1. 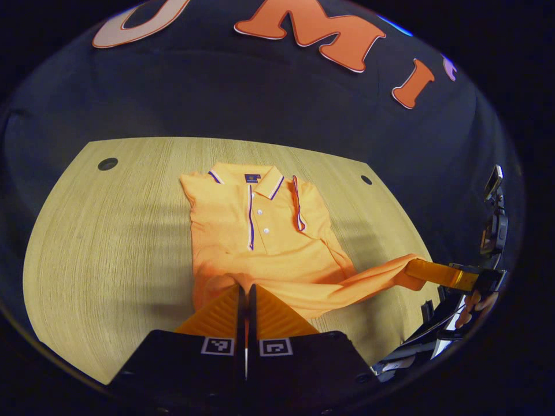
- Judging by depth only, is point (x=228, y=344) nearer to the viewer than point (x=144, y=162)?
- Yes
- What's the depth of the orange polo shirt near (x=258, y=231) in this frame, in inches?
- About 12.7 inches.
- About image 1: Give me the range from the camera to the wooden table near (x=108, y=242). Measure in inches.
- I'd estimate 7.8 inches.
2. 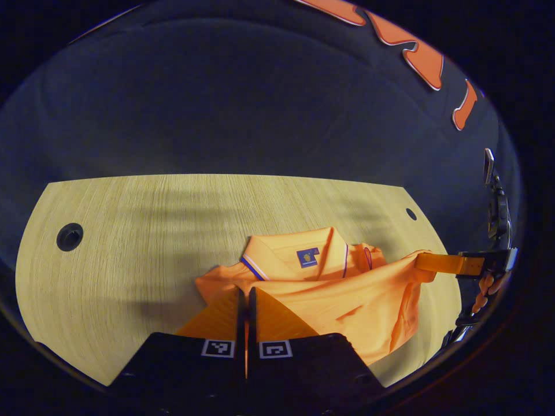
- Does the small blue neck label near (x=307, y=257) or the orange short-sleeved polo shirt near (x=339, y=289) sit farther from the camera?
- the small blue neck label
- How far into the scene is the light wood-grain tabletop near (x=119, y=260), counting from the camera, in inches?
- Somewhere near 6.2 inches.
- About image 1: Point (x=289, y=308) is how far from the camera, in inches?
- Maybe 4.2 inches.
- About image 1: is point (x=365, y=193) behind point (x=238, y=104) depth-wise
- Yes
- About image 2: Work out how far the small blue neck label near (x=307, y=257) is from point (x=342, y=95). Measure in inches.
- Close to 12.0 inches.
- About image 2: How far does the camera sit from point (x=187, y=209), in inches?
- Its depth is about 10.0 inches.
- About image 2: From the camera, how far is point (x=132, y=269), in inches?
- Maybe 6.2 inches.
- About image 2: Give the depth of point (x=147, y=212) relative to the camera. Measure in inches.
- The depth is 8.8 inches.
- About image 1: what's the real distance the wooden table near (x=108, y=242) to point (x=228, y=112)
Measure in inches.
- The distance is about 18.3 inches.
